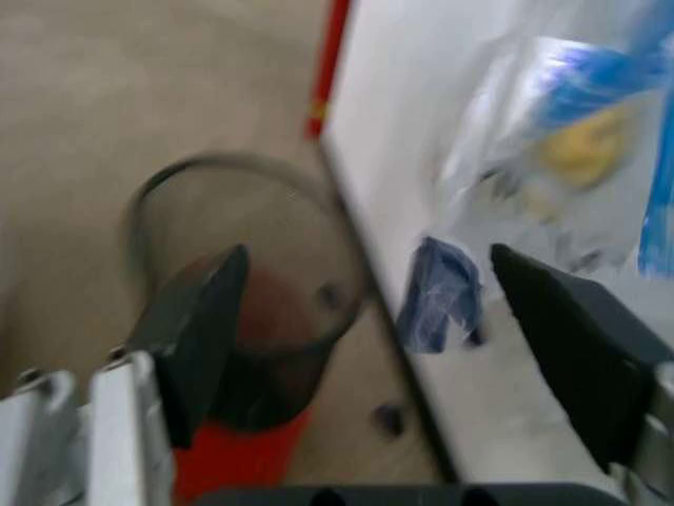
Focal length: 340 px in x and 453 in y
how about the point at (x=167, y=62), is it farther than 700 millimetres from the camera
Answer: Yes.
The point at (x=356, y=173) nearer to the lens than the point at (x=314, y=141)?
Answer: Yes.
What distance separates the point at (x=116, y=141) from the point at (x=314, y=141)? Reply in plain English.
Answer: ~575 millimetres
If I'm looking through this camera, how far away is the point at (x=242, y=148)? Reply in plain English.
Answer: Its depth is about 985 millimetres.
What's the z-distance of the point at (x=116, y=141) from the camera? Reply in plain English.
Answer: The camera is 826 millimetres from the point at (x=116, y=141).
